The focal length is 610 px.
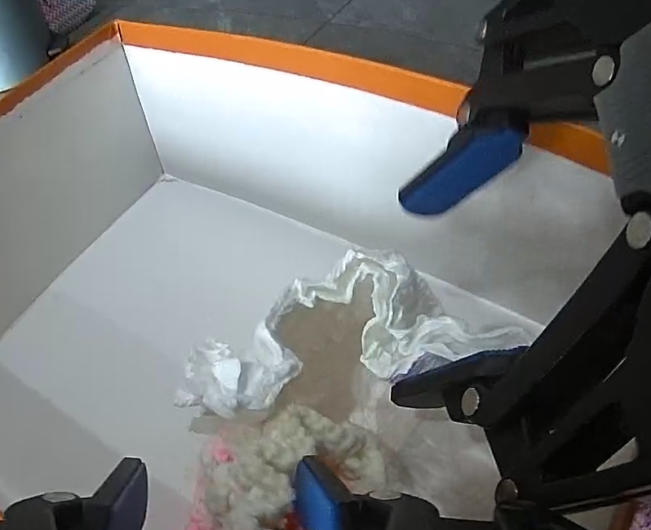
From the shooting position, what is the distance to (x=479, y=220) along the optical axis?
0.851ft

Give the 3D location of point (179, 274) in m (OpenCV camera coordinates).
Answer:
(-0.075, 0.005, 0.305)

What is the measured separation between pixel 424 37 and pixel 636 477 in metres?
1.382

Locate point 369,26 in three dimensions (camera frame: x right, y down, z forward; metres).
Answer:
(0.120, -0.569, 1.382)

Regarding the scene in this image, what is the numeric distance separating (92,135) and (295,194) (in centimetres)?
11.4

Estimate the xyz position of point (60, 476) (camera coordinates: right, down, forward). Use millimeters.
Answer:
(-110, 89, 227)

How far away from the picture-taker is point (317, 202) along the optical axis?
0.315 m

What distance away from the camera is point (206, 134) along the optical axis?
1.056 feet

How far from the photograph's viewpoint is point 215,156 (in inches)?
13.02

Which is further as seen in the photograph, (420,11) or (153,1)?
(153,1)

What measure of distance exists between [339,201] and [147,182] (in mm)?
124

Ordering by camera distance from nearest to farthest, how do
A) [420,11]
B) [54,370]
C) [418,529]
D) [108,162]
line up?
[418,529], [54,370], [108,162], [420,11]

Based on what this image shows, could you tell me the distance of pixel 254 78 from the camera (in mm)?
279

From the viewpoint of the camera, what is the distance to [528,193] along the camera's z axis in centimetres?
23.5

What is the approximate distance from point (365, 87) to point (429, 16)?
130.9 cm

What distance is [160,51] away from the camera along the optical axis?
11.63 inches

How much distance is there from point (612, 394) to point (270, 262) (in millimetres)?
231

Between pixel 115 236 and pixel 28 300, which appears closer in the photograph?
pixel 28 300

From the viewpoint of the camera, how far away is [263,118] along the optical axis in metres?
0.294

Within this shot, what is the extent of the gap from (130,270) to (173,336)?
53 millimetres

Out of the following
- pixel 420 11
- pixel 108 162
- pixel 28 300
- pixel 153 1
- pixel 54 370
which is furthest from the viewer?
pixel 153 1

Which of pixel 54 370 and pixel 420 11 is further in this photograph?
pixel 420 11

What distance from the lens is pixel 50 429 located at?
0.244 m
